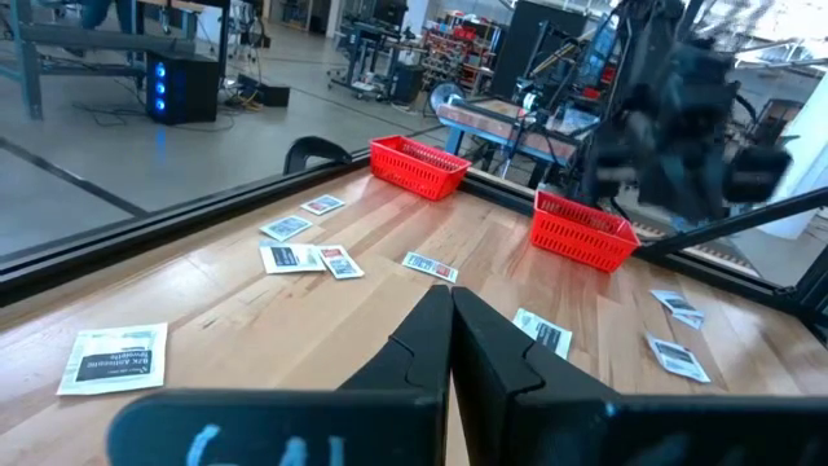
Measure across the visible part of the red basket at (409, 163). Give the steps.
Physical size ~ 15.1 cm
Edges: (371, 149), (458, 183)
Size in pixels = sqrt((458 - 371)**2 + (183 - 149)**2) = 93 px
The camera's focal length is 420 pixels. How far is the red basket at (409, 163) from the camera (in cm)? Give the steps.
Distance = focal length * physical size / size in pixels = 420 * 15.1 / 93 = 68.2 cm
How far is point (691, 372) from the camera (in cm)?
41.5
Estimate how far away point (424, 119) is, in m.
3.917
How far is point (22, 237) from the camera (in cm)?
145.7
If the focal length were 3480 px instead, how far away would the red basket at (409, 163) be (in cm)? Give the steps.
Distance = focal length * physical size / size in pixels = 3480 * 15.1 / 93 = 565.0 cm
